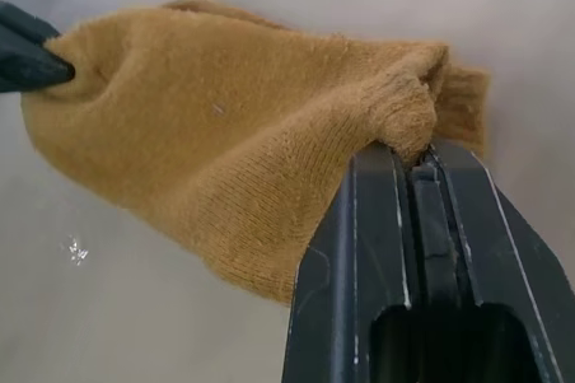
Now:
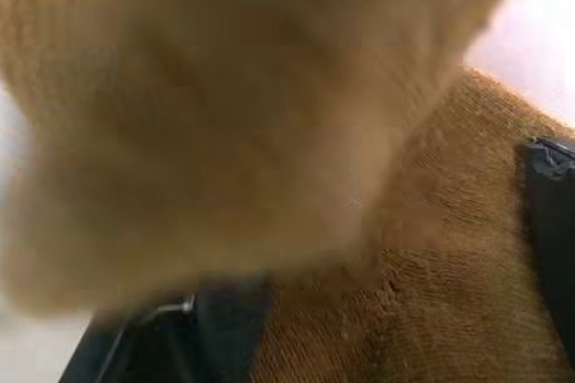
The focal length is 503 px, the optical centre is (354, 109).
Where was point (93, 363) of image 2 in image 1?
on the gripper
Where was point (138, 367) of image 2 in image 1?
on the gripper
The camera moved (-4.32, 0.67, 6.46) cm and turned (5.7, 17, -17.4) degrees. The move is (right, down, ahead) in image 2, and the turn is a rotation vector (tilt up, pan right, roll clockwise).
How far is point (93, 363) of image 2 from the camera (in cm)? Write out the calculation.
In image 1: it moves with the camera, so can't triangulate
Depth by eye ~ 5.8 cm
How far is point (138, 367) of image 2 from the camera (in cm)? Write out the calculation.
In image 1: it moves with the camera, so can't triangulate
Depth by eye ~ 5.8 cm
